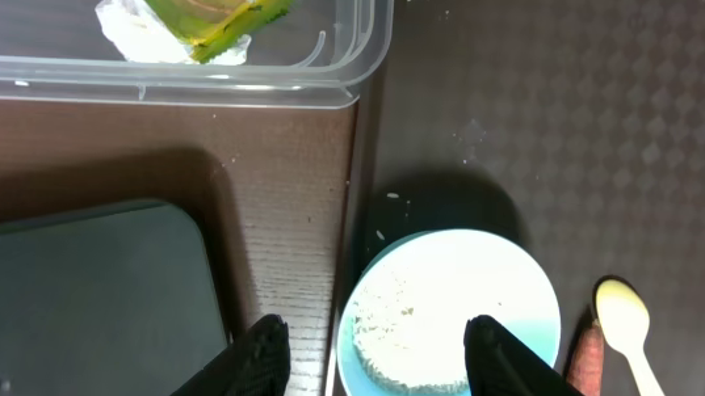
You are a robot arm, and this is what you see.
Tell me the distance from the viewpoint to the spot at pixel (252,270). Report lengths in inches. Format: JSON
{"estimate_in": 9.9}

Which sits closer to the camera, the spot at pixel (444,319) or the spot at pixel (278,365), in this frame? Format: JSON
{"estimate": "spot at pixel (278,365)"}

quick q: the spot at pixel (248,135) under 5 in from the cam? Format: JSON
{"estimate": false}

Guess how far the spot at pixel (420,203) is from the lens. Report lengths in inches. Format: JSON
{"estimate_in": 10.0}

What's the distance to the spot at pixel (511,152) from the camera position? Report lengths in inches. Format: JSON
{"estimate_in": 10.0}

